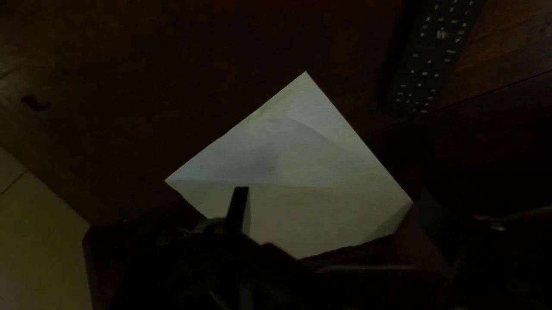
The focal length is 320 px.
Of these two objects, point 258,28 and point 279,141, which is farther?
point 279,141

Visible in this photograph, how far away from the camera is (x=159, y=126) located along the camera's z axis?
15.75 inches

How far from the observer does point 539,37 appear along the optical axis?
0.314 meters

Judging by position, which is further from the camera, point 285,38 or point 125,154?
point 125,154

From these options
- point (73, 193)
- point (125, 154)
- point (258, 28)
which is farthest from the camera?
point (73, 193)

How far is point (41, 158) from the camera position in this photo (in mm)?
444

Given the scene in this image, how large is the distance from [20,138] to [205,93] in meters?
0.272

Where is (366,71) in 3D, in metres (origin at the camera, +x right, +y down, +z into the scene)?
(0.096, -0.093, 0.343)

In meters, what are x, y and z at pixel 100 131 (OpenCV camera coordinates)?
(-0.230, -0.033, 0.410)

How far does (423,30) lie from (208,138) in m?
0.269

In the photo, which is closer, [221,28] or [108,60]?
[221,28]

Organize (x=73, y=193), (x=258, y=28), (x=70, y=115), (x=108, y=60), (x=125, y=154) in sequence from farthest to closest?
(x=73, y=193) → (x=125, y=154) → (x=70, y=115) → (x=108, y=60) → (x=258, y=28)

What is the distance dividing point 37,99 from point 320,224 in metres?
0.416

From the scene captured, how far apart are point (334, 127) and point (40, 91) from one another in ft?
1.164

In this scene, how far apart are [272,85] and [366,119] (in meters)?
0.119

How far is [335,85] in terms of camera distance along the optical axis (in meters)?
0.354

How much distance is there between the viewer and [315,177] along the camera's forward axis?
0.436 meters

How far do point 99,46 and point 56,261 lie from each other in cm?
33.7

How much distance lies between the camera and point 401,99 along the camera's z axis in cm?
33.2

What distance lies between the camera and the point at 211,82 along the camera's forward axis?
361 mm

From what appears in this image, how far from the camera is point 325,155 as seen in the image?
1.352ft

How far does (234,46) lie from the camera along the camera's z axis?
0.335 metres

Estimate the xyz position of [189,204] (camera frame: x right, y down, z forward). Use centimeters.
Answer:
(-13.5, 7.3, 48.6)
